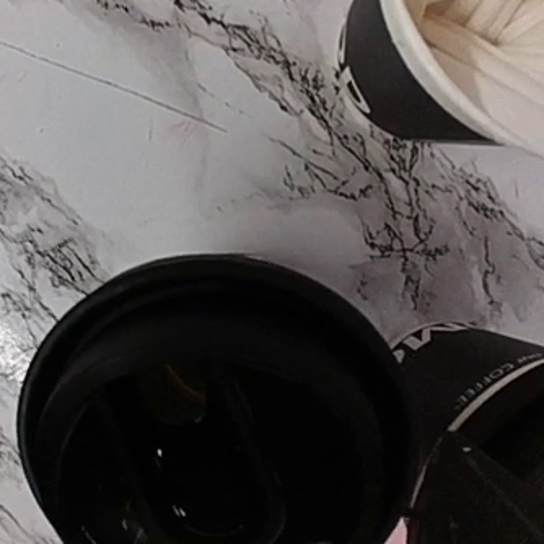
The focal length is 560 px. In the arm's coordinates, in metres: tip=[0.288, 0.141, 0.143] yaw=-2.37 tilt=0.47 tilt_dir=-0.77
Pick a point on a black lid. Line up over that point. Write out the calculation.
Black lid: at (160, 482)
Where the gripper would land: (201, 470)
Error right in the picture: about -0.008 m
Error up in the picture: about -0.002 m
Picture right, in the arm's axes = (cos(yaw), sin(yaw)) = (cos(-2.37), sin(-2.37)) = (-0.717, -0.697)
Picture up, in the arm's axes = (-sin(yaw), cos(yaw)) = (0.697, -0.717)
Move = error right * picture right + error up * picture up = -0.008 * (-0.717, -0.697) + (-0.002) * (0.697, -0.717) = (0.004, 0.007) m
New position = tip + move = (0.288, 0.141) + (0.004, 0.007) = (0.292, 0.148) m
Distance to move = sqrt(0.004^2 + 0.007^2) = 0.008 m
Lined up to begin with (within 0.02 m)? 0.008 < 0.02, so yes
